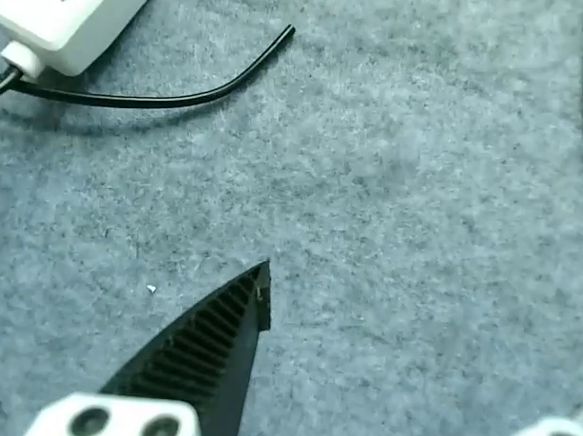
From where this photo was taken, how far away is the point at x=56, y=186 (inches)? around 6.0 in
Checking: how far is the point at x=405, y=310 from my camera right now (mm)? around 142 mm
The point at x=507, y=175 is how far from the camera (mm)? around 143 mm
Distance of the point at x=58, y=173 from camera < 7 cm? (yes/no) no
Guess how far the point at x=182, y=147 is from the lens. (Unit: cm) around 15.1 cm
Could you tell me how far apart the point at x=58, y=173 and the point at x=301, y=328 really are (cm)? around 10.1 cm
